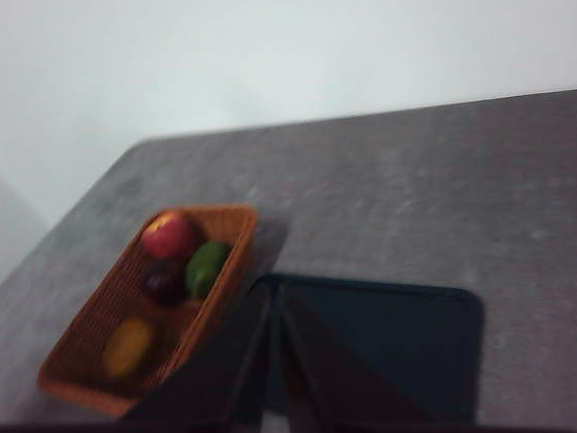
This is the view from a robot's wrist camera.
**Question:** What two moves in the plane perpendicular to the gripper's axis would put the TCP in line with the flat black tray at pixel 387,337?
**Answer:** 0.116 m right / 0.239 m down.

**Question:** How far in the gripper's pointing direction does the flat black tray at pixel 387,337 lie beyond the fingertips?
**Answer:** Around 0.279 m.

